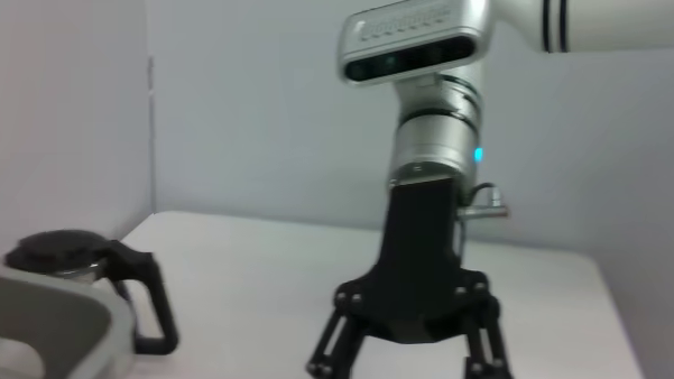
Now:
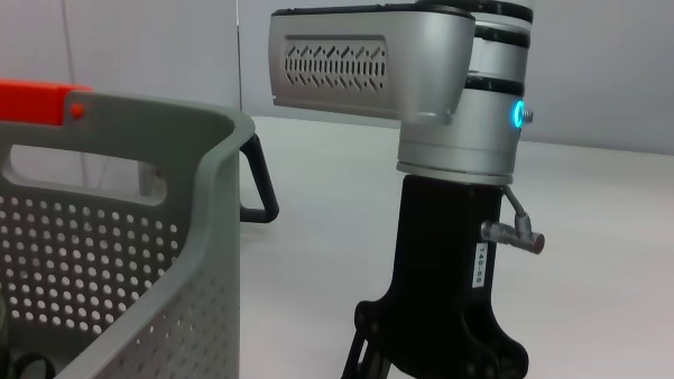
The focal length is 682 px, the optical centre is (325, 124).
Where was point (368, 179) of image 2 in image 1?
[279, 289]
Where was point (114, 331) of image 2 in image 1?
out of view
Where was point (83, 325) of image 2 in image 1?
out of view
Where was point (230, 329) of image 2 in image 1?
out of view
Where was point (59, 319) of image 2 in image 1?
out of view
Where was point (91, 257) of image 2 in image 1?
out of view
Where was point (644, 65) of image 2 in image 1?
[545, 168]
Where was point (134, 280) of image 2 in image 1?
out of view
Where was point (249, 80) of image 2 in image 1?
[162, 173]
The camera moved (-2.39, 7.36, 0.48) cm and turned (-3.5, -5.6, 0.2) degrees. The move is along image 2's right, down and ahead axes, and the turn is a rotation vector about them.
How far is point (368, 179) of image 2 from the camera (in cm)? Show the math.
Match in image 1: (279, 289)
Lens distortion: small
With the camera's turn undone = (279, 289) rotated by (3.5, 5.6, -0.2) degrees = (346, 245)
Disparity in y = 245 - 179 = 66 px
Pixels from centre = 245 - 124 = 121 px
Depth = (focal length · move down - pixels from centre · move ahead) / disparity = (682 · 7.36 - 121 · 0.48) / 66 = (5019.52 - 58.08) / 66 = 4961.44 / 66 = 75.2 cm
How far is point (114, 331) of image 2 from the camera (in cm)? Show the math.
Match in image 1: out of view, so can't triangulate
Estimated depth ≈ 23.7 cm
